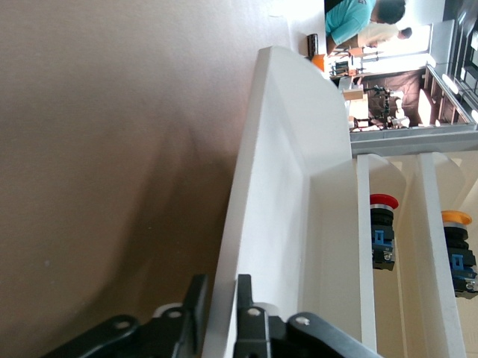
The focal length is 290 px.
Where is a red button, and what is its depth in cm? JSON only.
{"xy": [383, 201], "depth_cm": 31.7}
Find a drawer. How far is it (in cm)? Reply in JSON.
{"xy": [284, 186], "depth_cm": 29.0}
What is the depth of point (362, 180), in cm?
32.8
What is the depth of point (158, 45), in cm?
23.5
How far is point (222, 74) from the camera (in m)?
0.339
